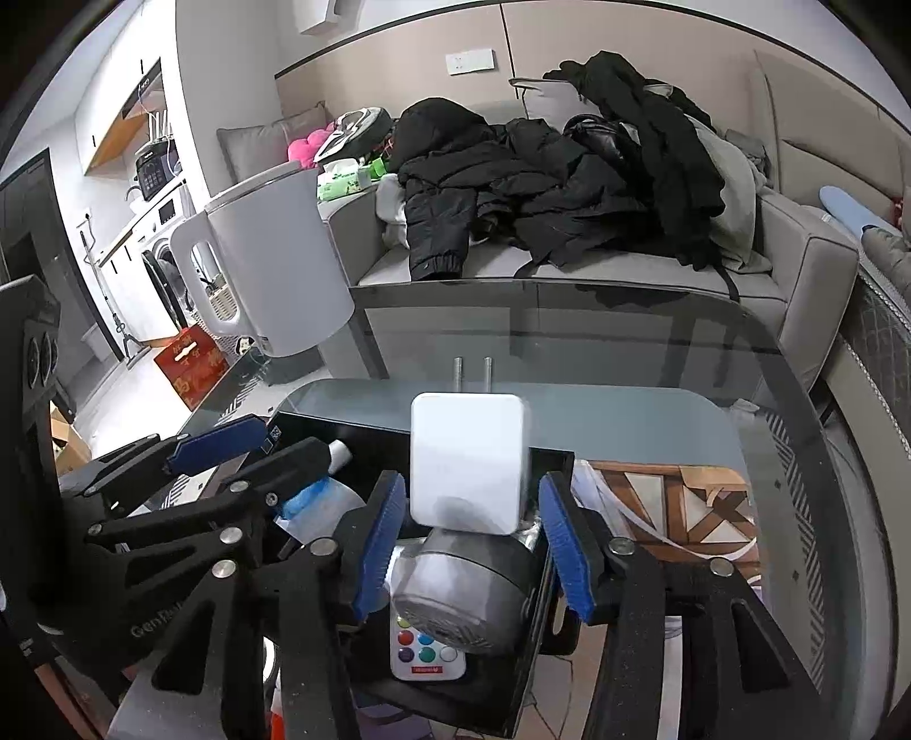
**To drag the white charger block at pixel (468, 461) across to the colourful-buttoned remote at pixel (427, 649), does it go up or down in the image?**
down

**Hey, can you tell me if the white charger block at pixel (468, 461) is wider than 3 cm? Yes or no?**
yes

